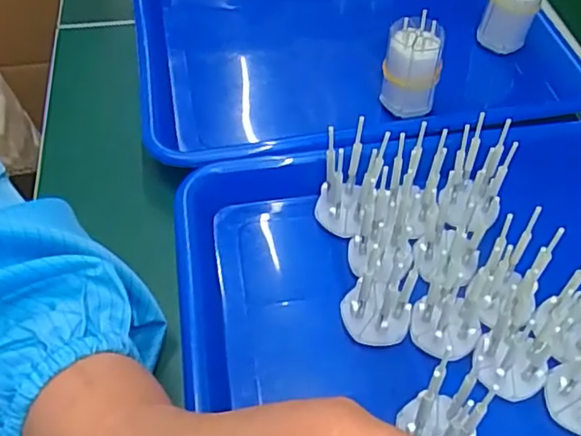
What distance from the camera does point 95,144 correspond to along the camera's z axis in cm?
61.8

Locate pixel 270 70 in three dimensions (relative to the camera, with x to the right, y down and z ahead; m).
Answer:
(-0.019, -0.145, 0.589)

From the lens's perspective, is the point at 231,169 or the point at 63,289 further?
the point at 231,169

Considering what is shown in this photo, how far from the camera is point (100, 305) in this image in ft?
0.906

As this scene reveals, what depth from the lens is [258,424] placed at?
202 millimetres

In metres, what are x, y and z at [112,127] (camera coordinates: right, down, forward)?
(-0.175, -0.089, 0.606)

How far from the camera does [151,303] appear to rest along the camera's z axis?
32.2 centimetres

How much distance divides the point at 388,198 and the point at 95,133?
36.3cm

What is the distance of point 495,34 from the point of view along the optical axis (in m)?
0.484

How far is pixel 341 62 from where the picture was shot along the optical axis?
56.0cm

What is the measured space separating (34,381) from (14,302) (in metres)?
0.043

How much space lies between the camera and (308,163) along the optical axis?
38.6 cm

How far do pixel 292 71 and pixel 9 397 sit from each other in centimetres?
41.4

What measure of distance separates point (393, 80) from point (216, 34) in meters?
0.260

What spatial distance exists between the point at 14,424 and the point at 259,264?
16.0 centimetres

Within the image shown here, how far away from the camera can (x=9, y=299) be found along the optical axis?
10.70 inches

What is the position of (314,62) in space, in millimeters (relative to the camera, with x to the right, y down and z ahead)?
(24, -150, 576)

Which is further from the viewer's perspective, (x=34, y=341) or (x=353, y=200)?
(x=353, y=200)

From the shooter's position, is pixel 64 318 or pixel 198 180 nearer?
pixel 64 318

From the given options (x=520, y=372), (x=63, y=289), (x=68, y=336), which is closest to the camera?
(x=68, y=336)

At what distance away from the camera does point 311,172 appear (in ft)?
1.275

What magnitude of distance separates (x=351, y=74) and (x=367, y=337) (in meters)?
0.301

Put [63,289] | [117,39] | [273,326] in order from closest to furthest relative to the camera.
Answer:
[63,289] < [273,326] < [117,39]
